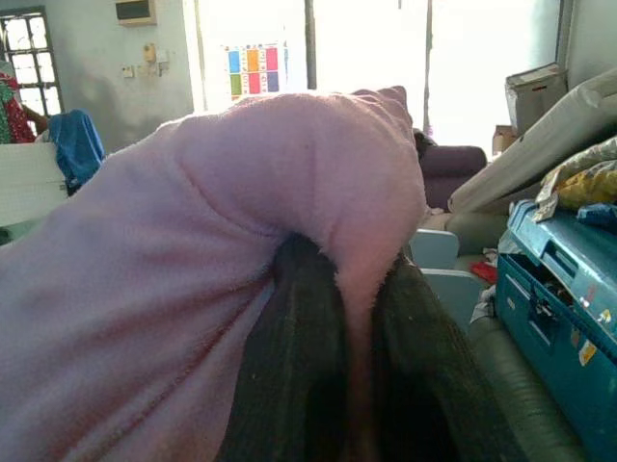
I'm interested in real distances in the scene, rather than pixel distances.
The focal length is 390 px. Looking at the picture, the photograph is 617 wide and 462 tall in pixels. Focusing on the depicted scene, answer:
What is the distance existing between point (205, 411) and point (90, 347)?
2.8 cm

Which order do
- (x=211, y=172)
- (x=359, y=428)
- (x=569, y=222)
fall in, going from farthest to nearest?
(x=569, y=222), (x=211, y=172), (x=359, y=428)

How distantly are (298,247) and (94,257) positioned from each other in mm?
50

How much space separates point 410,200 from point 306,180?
22mm

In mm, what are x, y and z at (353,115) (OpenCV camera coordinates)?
(9, -23, 84)

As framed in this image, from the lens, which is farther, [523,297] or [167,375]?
[523,297]

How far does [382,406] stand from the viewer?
6.5 centimetres

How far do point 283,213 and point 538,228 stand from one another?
91.1 centimetres

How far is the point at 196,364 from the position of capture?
8.7 centimetres

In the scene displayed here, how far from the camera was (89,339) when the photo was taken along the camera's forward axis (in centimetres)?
8.3

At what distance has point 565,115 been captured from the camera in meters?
1.196

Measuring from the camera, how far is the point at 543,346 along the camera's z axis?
0.743 meters

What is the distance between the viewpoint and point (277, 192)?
87 mm

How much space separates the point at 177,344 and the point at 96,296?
2.1 centimetres

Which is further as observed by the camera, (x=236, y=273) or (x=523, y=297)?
(x=523, y=297)

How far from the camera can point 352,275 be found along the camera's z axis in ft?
0.230

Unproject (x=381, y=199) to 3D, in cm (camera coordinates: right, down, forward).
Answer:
(1.3, -0.4, 7.3)

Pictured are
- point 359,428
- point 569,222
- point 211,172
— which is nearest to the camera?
point 359,428

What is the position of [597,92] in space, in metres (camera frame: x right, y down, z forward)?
(0.831, -0.377, 1.129)

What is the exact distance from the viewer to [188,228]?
93mm

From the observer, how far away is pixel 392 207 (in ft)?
0.237

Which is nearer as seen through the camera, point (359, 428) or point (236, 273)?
point (359, 428)

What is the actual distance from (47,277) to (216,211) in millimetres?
44
